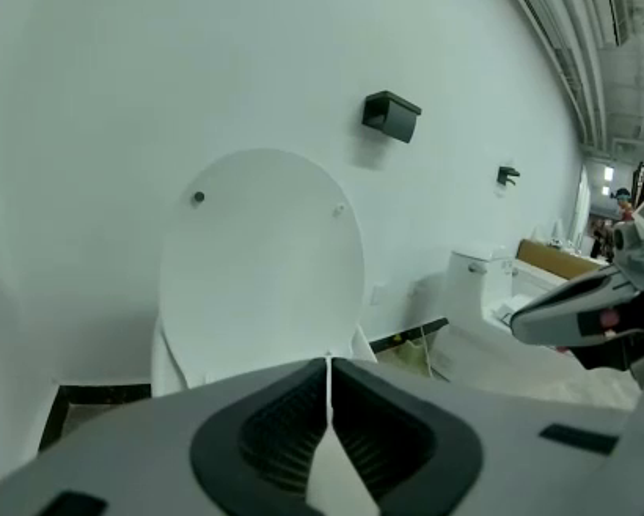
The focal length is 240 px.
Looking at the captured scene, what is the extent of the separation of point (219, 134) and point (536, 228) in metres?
2.944

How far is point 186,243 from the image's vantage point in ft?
1.063

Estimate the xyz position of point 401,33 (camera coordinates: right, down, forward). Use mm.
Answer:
(298, -845, 649)

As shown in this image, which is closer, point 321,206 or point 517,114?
point 321,206

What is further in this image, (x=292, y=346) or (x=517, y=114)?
(x=517, y=114)

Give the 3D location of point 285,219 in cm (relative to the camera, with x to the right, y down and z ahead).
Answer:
(-6.4, -6.7, 40.3)

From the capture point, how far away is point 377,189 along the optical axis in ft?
2.762

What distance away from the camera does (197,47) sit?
429 millimetres

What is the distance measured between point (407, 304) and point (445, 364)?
35.4cm

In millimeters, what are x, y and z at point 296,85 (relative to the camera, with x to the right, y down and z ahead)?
(-77, -496, 583)

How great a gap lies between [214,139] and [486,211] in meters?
1.532

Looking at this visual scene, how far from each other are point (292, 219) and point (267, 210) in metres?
0.048

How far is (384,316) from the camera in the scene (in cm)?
111.4

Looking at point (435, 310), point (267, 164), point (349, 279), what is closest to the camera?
point (267, 164)

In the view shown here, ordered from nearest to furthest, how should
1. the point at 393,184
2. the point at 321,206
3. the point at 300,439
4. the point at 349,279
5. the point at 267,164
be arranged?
the point at 300,439, the point at 267,164, the point at 321,206, the point at 349,279, the point at 393,184

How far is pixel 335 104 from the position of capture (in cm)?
65.5

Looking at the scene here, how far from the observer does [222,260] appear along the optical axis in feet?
1.177

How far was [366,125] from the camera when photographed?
2.385 feet

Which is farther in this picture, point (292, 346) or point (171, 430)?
point (292, 346)

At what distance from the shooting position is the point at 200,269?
341mm

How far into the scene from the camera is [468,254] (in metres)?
0.890

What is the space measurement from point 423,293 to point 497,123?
3.704 ft

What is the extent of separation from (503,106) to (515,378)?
1.523 metres
